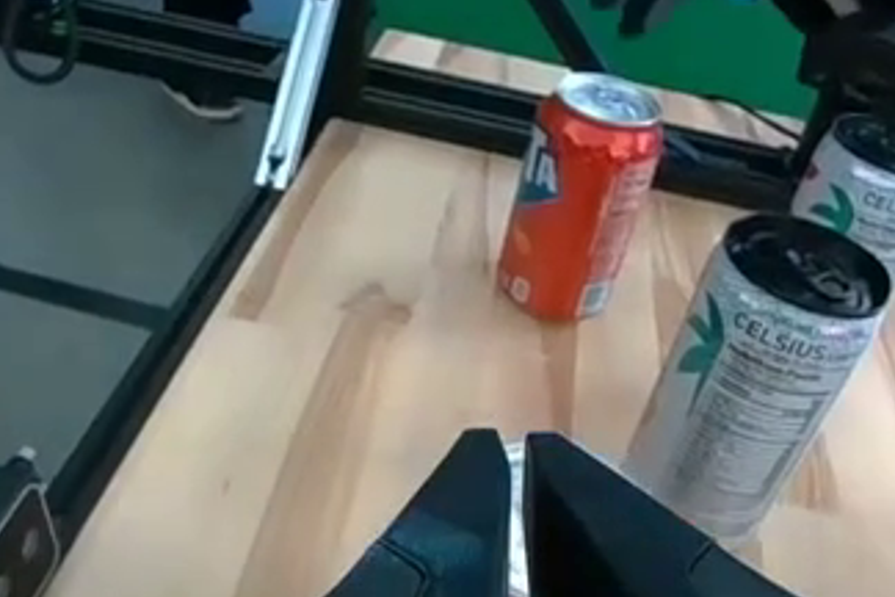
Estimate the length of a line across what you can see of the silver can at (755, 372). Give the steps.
Actual size ≈ 5.2 cm
Edges: (681, 328), (823, 413)
Apparent size = √((823 − 681)² + (413 − 328)²) = 165 px
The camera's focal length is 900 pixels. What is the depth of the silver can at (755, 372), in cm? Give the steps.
Depth = focal length × actual size ÷ apparent size = 900 × 5.2 ÷ 165 = 28.4 cm
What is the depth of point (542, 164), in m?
0.450
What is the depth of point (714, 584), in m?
0.068
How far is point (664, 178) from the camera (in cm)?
64.3
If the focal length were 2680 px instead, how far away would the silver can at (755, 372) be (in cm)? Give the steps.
Depth = focal length × actual size ÷ apparent size = 2680 × 5.2 ÷ 165 = 84.5 cm
